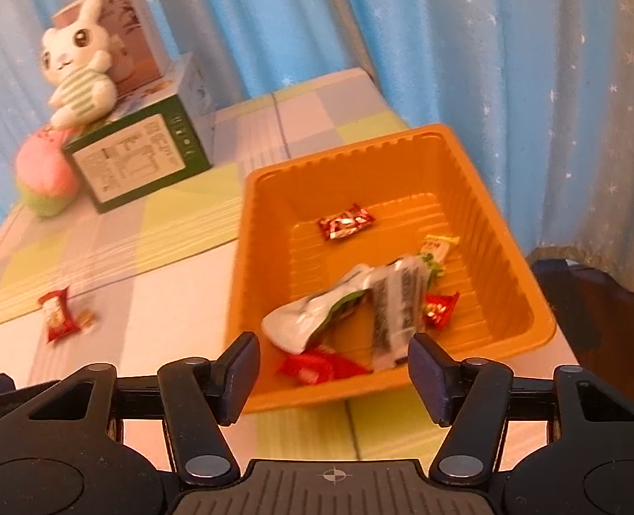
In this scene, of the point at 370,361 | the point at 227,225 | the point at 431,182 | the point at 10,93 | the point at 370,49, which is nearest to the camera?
the point at 370,361

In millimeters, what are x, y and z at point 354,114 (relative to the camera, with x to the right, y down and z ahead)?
(55, -214, 624)

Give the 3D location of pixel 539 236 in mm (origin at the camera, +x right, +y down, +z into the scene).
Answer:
(638, -56, 1131)

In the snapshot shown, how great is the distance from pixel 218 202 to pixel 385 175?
0.748ft

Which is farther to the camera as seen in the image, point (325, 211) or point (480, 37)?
point (480, 37)

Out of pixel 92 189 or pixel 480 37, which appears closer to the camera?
pixel 92 189

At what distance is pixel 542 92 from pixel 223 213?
2.414ft

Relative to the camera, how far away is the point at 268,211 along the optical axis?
438mm

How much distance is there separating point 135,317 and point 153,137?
271 mm

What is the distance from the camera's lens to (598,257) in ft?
3.627

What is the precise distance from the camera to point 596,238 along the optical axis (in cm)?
107.1

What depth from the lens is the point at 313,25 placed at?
777 mm

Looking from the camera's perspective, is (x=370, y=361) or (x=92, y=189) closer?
(x=370, y=361)

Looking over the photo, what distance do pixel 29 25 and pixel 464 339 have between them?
1.083m

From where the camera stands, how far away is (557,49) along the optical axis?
0.730m

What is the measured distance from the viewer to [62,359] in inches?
16.79

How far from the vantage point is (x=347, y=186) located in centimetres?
45.1

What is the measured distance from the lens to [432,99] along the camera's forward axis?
0.886 meters

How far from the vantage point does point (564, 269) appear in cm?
120.2

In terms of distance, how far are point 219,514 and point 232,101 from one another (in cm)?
85.5

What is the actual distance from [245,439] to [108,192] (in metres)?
0.465

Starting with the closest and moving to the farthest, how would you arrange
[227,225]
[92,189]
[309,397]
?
[309,397], [227,225], [92,189]

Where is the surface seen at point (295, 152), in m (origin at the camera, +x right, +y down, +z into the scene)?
(-0.030, -0.145, 0.586)
